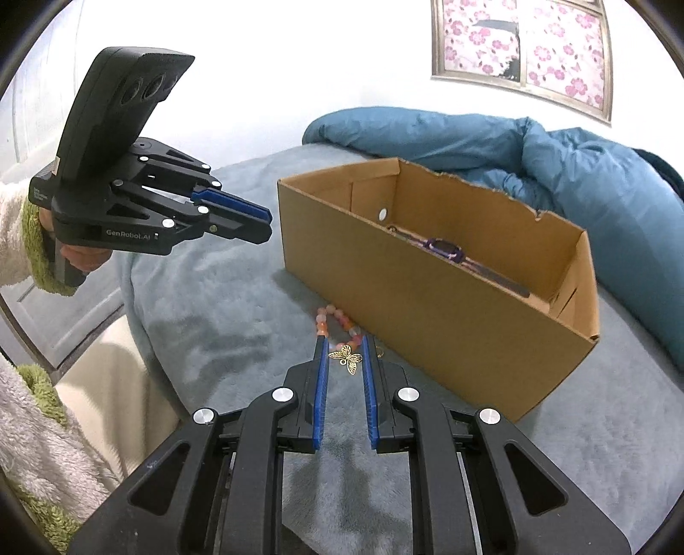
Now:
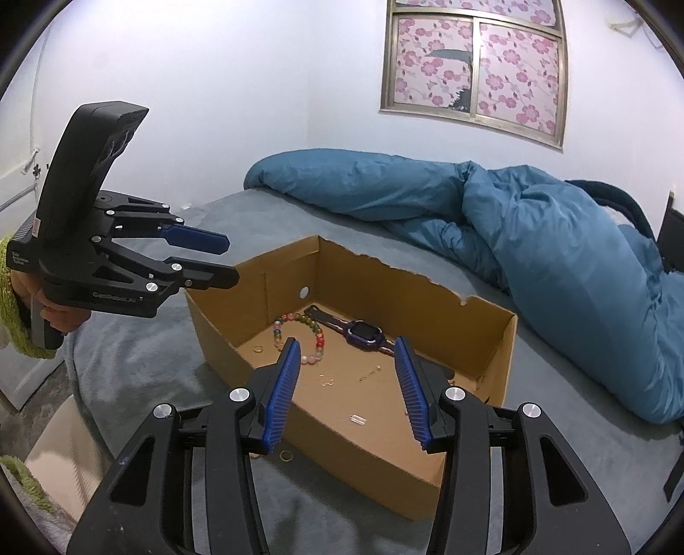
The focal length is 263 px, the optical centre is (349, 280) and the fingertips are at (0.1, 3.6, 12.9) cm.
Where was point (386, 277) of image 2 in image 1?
[465, 196]
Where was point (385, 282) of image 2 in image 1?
[464, 201]
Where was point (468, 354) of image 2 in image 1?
[542, 273]
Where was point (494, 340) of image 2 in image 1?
[566, 257]
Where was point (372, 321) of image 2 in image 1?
[451, 239]
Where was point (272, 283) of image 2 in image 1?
[358, 196]
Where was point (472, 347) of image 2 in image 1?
[546, 265]
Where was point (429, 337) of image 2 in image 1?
[506, 255]
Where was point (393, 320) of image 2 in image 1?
[471, 238]
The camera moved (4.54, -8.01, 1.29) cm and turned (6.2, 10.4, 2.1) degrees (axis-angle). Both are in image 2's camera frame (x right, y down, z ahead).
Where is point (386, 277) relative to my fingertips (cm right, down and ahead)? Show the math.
Same point in image 1: (465, 196)
Lens distortion: too large to triangulate
Depth by eye ≈ 33.7 cm
Right of the camera = (x - centre x) · depth / focal length = (386 - 349) · 33.7 / 263 = 4.7 cm
Down from the camera = (y - centre y) · depth / focal length = (277 - 280) · 33.7 / 263 = -0.4 cm
Offset = (right, down, depth) - fingertips = (4.7, -0.4, 33.7) - (0.1, 3.6, 12.9) = (4.6, -4.0, 20.8) cm
Would the fingertips close on that exact spot? no
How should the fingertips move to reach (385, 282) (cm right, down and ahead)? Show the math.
Same point in image 1: (464, 201)
Lens distortion: too large to triangulate
Depth by eye ≈ 34.0 cm
Right of the camera = (x - centre x) · depth / focal length = (385 - 349) · 34.0 / 263 = 4.7 cm
Down from the camera = (y - centre y) · depth / focal length = (282 - 280) · 34.0 / 263 = 0.3 cm
Offset = (right, down, depth) - fingertips = (4.7, 0.3, 34.0) - (0.1, 3.6, 12.9) = (4.6, -3.3, 21.1) cm
Would the fingertips close on that exact spot? no
